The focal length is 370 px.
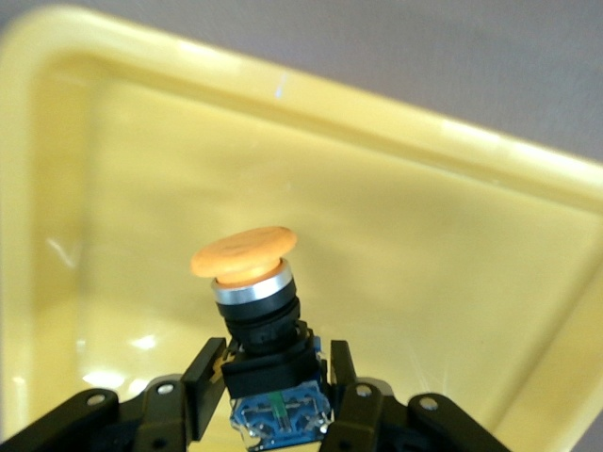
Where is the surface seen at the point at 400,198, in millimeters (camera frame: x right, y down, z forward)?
(50, -15, 190)

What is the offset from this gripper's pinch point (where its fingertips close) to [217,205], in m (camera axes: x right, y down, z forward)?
(-0.034, -0.071, 0.024)

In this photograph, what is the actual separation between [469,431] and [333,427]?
37 millimetres

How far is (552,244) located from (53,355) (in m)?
0.285

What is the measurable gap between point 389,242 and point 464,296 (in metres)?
0.059

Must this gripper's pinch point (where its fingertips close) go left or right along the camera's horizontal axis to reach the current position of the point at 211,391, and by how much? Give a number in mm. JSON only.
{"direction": "left", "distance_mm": 24}

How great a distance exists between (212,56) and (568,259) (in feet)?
0.706

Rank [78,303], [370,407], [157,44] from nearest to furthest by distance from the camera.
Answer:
[370,407] < [157,44] < [78,303]

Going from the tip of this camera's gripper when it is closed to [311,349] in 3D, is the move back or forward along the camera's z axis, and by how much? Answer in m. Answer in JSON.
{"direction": "back", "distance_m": 0.021}

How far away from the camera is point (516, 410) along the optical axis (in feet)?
0.796

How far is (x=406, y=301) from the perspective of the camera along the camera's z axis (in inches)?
8.38

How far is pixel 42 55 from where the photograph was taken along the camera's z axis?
5.31 inches

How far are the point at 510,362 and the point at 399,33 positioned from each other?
0.208 metres

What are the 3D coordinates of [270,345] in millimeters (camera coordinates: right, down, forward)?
(-13, 45, 140)

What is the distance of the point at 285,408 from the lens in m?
0.139

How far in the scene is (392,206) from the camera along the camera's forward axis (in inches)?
7.53

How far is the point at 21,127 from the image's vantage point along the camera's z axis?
0.478 ft

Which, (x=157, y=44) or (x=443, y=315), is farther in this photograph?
(x=443, y=315)

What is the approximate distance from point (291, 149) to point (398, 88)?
2.27 inches

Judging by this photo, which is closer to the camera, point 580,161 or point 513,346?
point 580,161

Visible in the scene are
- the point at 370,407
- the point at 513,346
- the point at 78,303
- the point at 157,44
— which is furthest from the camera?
the point at 513,346

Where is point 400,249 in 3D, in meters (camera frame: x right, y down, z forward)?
(0.053, 0.012, 0.200)

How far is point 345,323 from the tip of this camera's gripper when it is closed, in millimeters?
63

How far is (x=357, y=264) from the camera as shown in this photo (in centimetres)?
20.2

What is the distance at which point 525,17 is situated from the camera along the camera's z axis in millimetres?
161

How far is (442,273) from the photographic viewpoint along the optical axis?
20.7 centimetres
